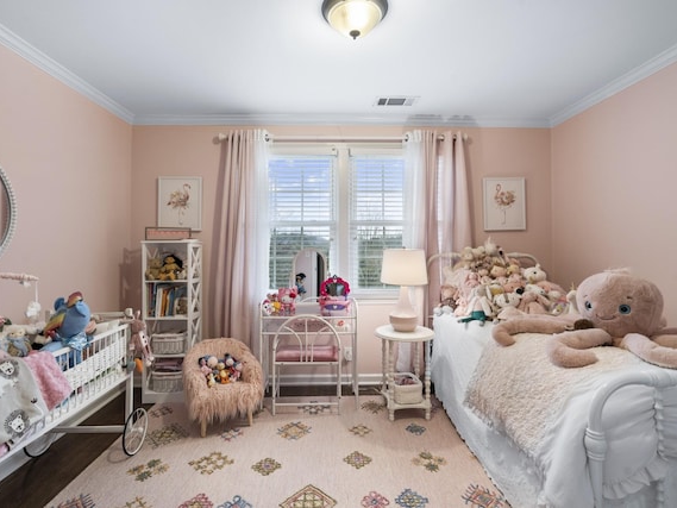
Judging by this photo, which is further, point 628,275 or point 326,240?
point 326,240

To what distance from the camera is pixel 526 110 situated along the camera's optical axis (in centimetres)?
308

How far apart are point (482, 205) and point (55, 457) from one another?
3.71m

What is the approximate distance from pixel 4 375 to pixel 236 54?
2.02 meters

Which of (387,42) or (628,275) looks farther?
(387,42)

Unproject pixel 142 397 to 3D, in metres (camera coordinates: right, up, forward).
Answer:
(-1.65, -1.21, 2.91)

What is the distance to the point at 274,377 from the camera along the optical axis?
2588 mm

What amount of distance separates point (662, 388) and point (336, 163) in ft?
8.84

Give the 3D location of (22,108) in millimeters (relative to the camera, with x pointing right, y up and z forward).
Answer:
(-1911, 876, 2083)

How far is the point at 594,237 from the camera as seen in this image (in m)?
2.84

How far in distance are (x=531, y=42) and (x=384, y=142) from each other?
1.40 meters

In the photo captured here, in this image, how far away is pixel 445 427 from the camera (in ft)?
8.04

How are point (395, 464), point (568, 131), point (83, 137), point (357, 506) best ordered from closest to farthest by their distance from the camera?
point (357, 506) < point (395, 464) < point (83, 137) < point (568, 131)

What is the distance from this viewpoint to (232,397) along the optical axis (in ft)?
7.64

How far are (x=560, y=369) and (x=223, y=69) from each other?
2.62 meters

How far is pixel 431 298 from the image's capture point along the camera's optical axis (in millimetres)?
3160

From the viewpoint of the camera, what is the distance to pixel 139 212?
3201 mm

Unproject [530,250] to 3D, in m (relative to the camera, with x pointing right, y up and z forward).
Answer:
(1.83, 0.03, 3.35)

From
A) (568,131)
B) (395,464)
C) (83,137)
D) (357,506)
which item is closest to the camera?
(357,506)

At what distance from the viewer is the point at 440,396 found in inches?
109

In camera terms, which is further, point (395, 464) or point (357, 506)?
point (395, 464)

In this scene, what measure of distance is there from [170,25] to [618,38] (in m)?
2.54

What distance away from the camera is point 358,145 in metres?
3.24
